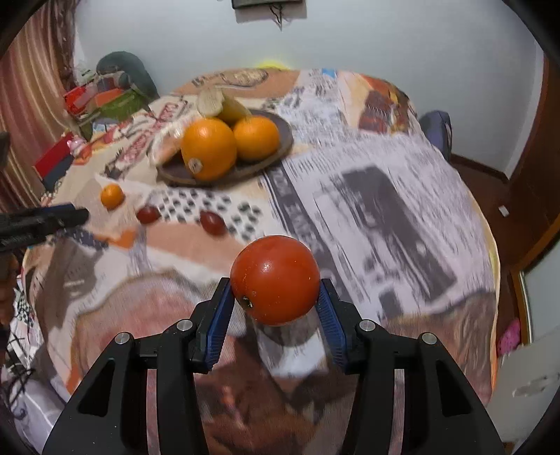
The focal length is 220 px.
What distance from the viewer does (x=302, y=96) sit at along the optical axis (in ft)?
1.330

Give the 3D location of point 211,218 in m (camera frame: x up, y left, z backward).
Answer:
(0.012, 0.056, -0.192)

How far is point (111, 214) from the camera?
0.729 feet

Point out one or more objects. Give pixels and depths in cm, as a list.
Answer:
- bench (385, 196): 21.1 cm
- tomato (275, 280): 9.5 cm

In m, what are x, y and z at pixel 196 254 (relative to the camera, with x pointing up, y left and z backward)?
(-0.020, 0.068, -0.182)

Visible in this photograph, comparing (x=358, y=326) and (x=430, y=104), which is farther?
(x=430, y=104)

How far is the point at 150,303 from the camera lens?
151 millimetres

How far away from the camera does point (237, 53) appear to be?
97.9cm

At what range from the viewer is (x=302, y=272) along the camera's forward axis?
0.324 ft

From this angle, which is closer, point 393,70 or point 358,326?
point 358,326

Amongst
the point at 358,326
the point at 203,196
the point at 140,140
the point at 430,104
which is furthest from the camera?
the point at 430,104

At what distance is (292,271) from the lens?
9.7 centimetres

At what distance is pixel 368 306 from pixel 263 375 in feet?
0.305

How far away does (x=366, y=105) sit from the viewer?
1.134ft

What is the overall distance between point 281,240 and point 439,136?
1359 millimetres

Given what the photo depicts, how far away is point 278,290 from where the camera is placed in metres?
0.094

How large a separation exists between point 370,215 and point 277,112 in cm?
28.0

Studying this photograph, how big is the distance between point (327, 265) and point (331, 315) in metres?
0.091
